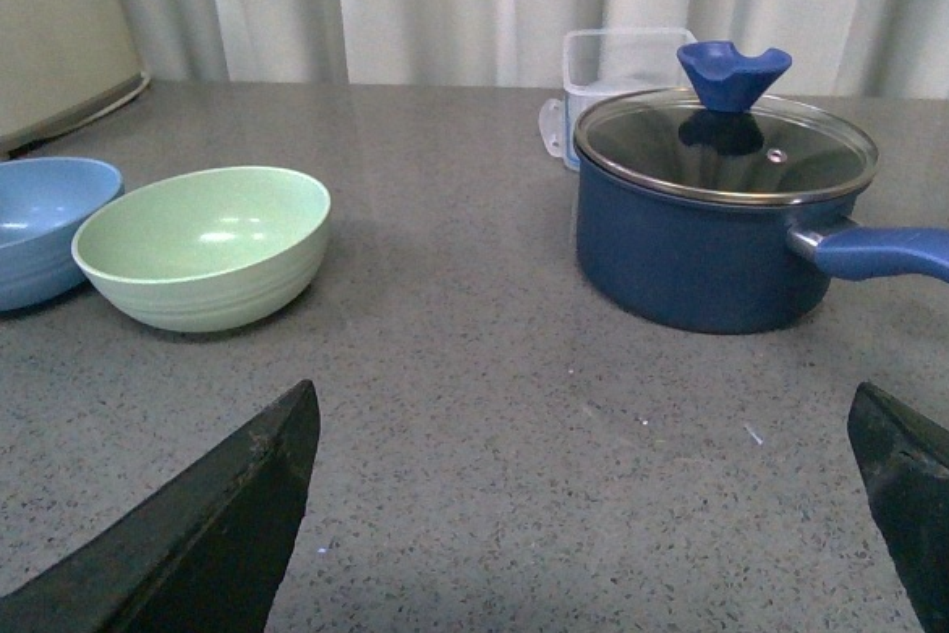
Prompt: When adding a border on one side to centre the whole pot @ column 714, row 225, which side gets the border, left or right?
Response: right

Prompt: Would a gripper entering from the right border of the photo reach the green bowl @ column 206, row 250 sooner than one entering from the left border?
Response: no

